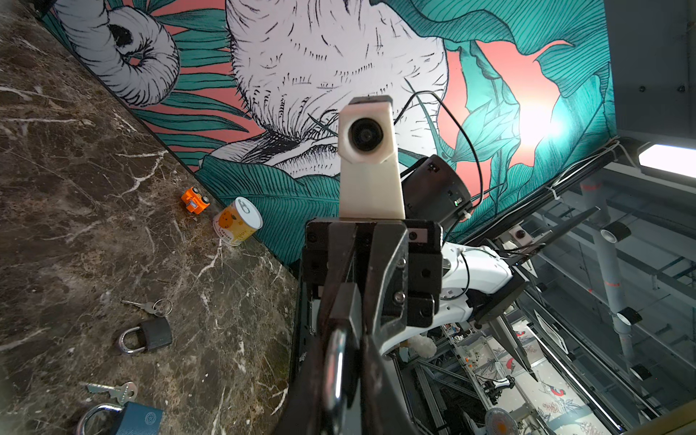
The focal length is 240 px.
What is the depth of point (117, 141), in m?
0.406
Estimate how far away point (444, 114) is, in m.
0.607
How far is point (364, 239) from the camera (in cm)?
16.8
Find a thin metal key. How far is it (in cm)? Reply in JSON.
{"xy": [124, 393], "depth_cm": 23.8}
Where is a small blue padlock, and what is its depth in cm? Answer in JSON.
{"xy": [139, 419], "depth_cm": 22.6}
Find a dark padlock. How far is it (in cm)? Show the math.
Position in the image: (156, 328)
Edges: (139, 324), (147, 350)
Apparent size = sqrt((147 - 139)^2 + (350 - 324)^2) = 27 px
Real size: about 2.9 cm
Distance = focal length * real size / apparent size = 240 * 2.9 / 27 = 25.8 cm
